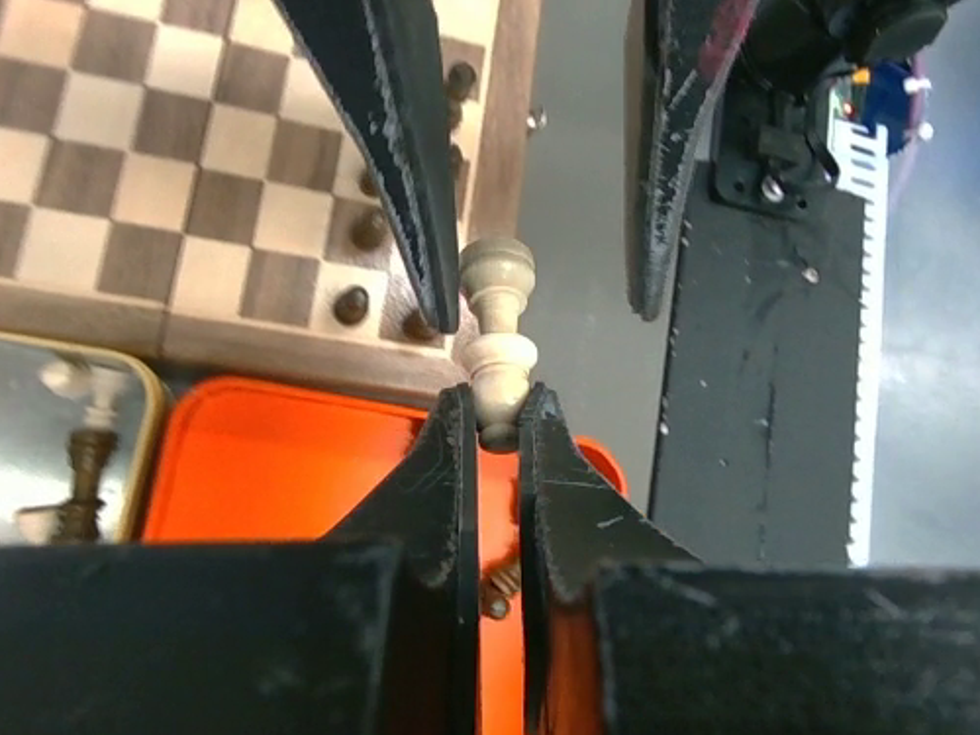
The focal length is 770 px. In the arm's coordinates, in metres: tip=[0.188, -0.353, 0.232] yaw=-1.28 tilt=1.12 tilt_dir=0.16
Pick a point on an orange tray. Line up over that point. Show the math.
Orange tray: pixel (265, 461)
Where the gripper would land: (394, 455)
Offset right in the picture ≈ -0.055 m
Offset up in the picture ≈ -0.002 m
Picture right, in the arm's axes = (cos(yaw), sin(yaw)) = (cos(-1.28), sin(-1.28)) = (0.287, -0.958)
Picture up, in the arm's axes = (-sin(yaw), cos(yaw)) = (0.958, 0.287)
Move = offset right × picture right + offset up × picture up = -0.055 × (0.287, -0.958) + (-0.002) × (0.958, 0.287) = (-0.018, 0.052) m
New position = tip + move = (0.188, -0.353) + (-0.018, 0.052) = (0.170, -0.301) m
Length of the move = √((-0.018)² + 0.052²) = 0.055 m
Lined up before the move (within 0.02 m)? 0.055 ≥ 0.02, so no
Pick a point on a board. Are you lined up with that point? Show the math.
Board: pixel (134, 187)
Where the gripper would land: (394, 455)
Offset right in the picture ≈ -0.115 m
Offset up in the picture ≈ 0.108 m
Picture right, in the arm's axes = (cos(yaw), sin(yaw)) = (cos(-1.28), sin(-1.28)) = (0.287, -0.958)
Picture up, in the arm's axes = (-sin(yaw), cos(yaw)) = (0.958, 0.287)
Move = offset right × picture right + offset up × picture up = -0.115 × (0.287, -0.958) + 0.108 × (0.958, 0.287) = (0.070, 0.141) m
New position = tip + move = (0.188, -0.353) + (0.070, 0.141) = (0.258, -0.212) m
Length of the move = √(0.070² + 0.141²) = 0.157 m
Lined up (within 0.02 m)? 0.157 ≥ 0.02, so no
